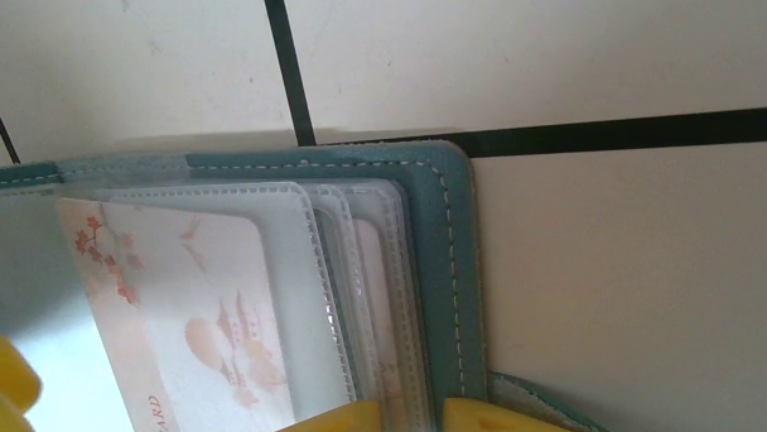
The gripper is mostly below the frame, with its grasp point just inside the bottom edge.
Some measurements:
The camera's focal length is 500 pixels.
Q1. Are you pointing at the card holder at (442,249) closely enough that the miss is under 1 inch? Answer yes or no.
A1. No.

